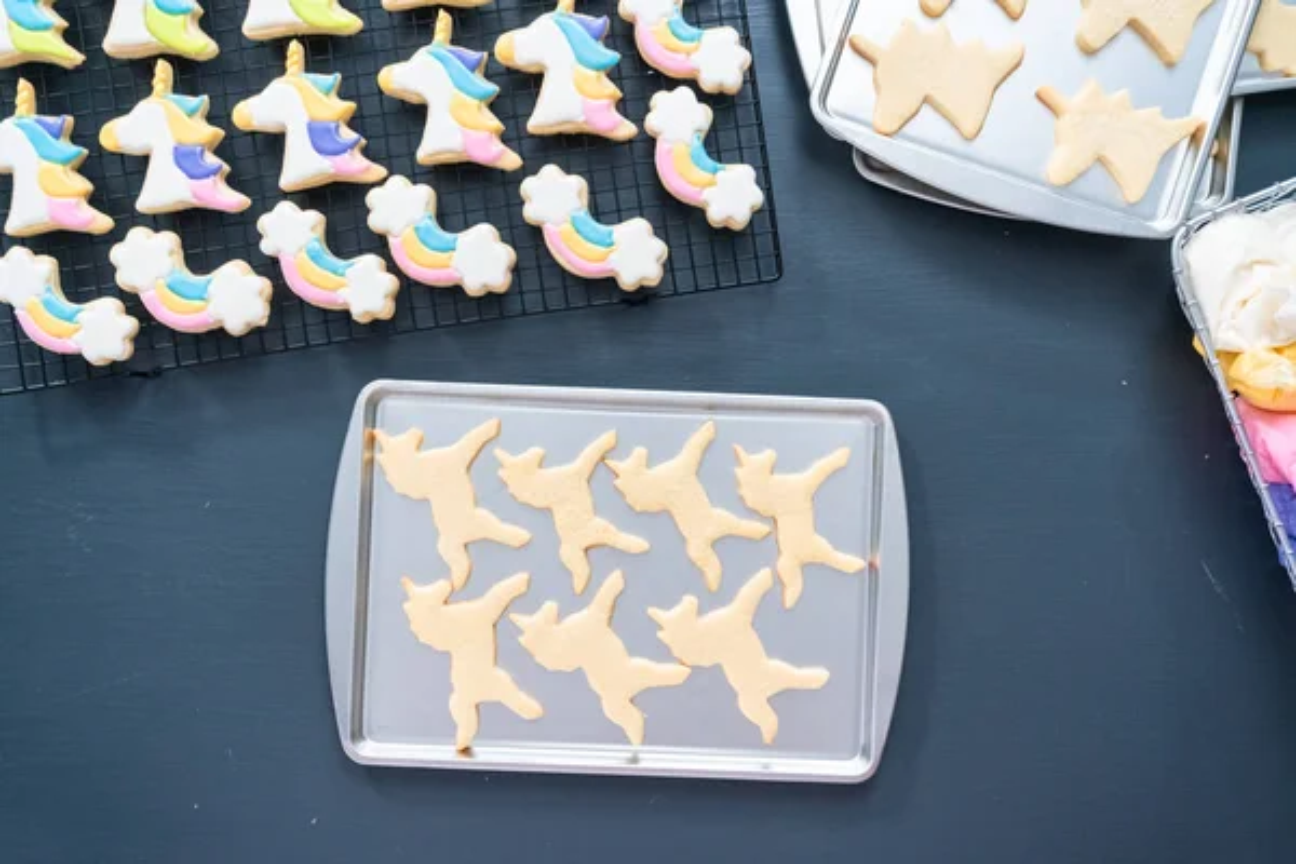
Question: What's the camera depth reading for the metal baking tray at (573, 718), in centimetres?
Answer: 105.2 cm.

Question: Tell me how far into the scene the unicorn head cookie at (173, 150) sits, measured from the camera. Answer in centimetres.
Answer: 102.5 cm.

Question: distance from the metal baking tray at (573, 718) to the unicorn head cookie at (173, 150), in centimetres?
Answer: 41.3 cm.

